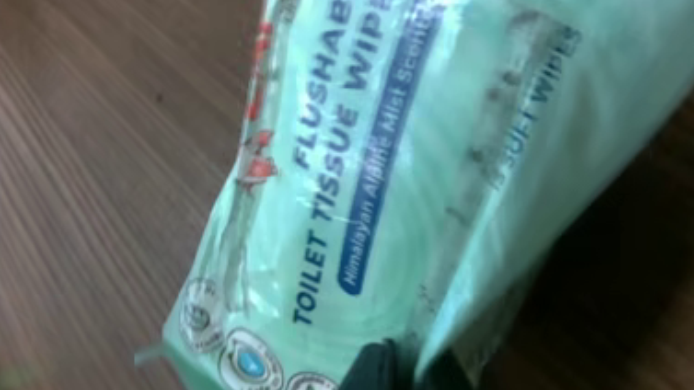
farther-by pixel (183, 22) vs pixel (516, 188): 94 mm
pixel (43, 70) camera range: 239 mm
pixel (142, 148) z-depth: 192 mm
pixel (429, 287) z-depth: 87 mm
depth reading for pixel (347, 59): 90 mm
